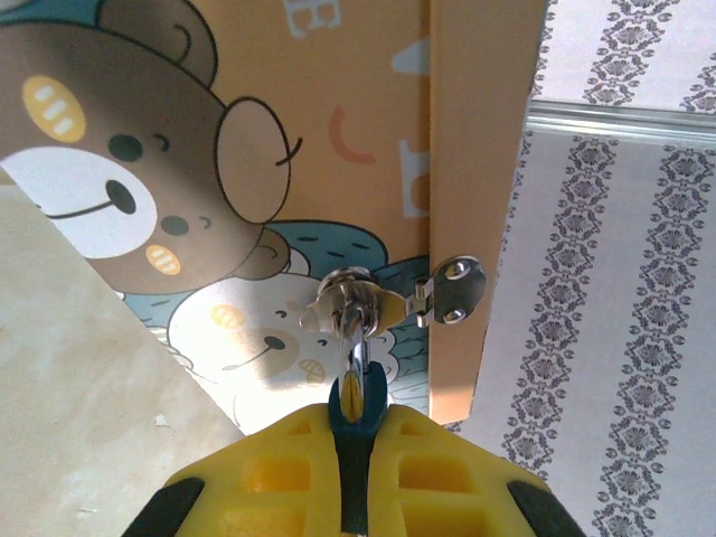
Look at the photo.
Does point (128, 399) appear deeper in the image than the silvery keyhole cylinder seen at (341, 299)? Answer yes or no.
yes
Estimate how far from the lens the small metal hasp plate seen at (452, 288) is. (Unit: mm) No need to be exact. Use a full sentence.
The small metal hasp plate seen at (452, 288) is at a depth of 92 mm.
does the camera sit more than 40 mm from the key seen at (356, 364)
Answer yes or no.
yes
Let me know the depth of point (74, 66). (Unit: mm) No need to be exact. Tell me briefly.
The camera sees point (74, 66) at a depth of 61 mm.
What's the depth of point (468, 290) in this frame, in mm? No need to be exact. Tell me briefly.
Point (468, 290) has a depth from the camera of 92 mm.
Depth of point (445, 489) from the viewer, in mm? No need to be exact. Use a full sentence.
In this image, the depth of point (445, 489) is roughly 73 mm.
What is the depth value of point (526, 204), in mm? No need to be exact. Tell me briefly.
The camera sees point (526, 204) at a depth of 737 mm.
